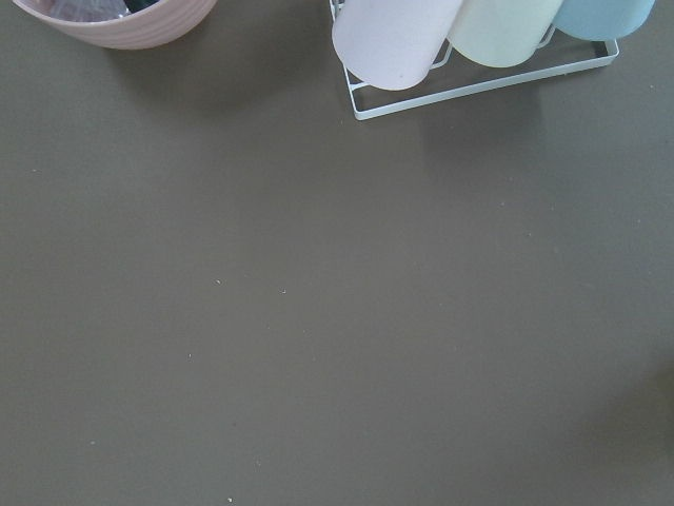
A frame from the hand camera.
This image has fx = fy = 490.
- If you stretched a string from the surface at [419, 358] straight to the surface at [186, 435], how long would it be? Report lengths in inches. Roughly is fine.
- ~8 inches
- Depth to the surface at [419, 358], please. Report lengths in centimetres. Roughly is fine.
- ~40 centimetres
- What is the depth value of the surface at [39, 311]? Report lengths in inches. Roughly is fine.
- ~17 inches
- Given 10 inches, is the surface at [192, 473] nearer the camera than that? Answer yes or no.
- No
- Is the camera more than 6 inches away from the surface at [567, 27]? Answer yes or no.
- Yes
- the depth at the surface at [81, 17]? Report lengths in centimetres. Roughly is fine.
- ~42 centimetres
